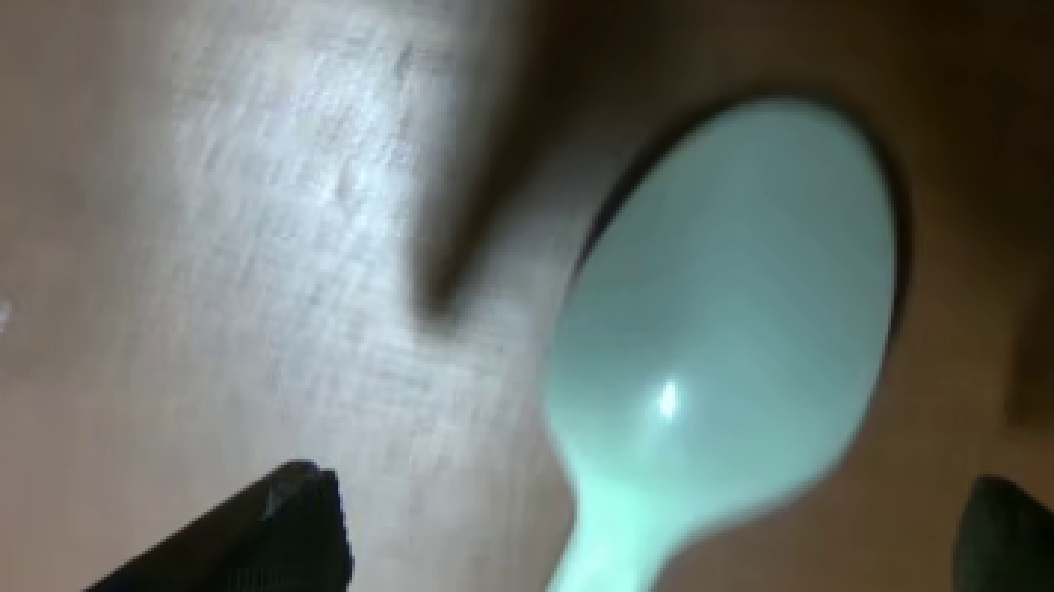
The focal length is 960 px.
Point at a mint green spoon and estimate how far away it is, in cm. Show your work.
Pixel: (720, 335)
Opposite edges: (547, 398), (840, 457)
Apparent size = √((840 - 547)² + (457 - 398)²) = 299 px
Physical size ≈ 3.3 cm
Distance from the camera = focal length · physical size / apparent size = 960 · 3.3 / 299 = 10.6 cm
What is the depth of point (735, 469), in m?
0.106
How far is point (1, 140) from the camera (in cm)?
10.3
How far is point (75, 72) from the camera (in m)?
0.098
